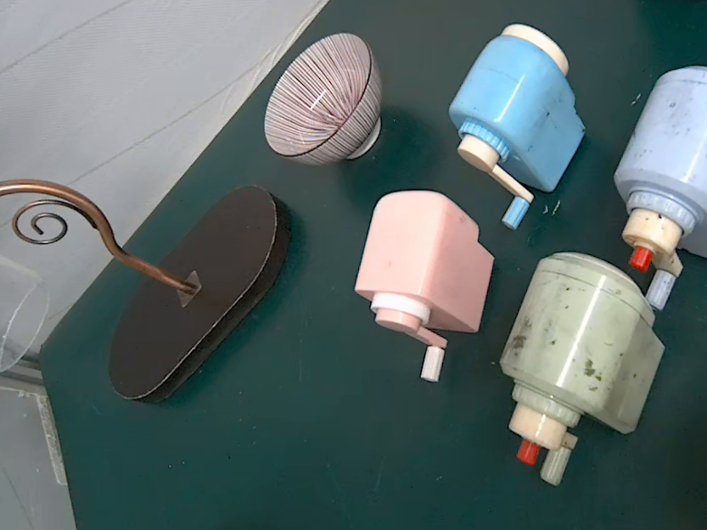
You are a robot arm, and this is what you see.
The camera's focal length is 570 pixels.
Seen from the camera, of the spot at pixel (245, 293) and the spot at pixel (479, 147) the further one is the spot at pixel (245, 293).
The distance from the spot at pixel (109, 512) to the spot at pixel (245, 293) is 211 millimetres.
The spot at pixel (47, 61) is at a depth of 570 millimetres.
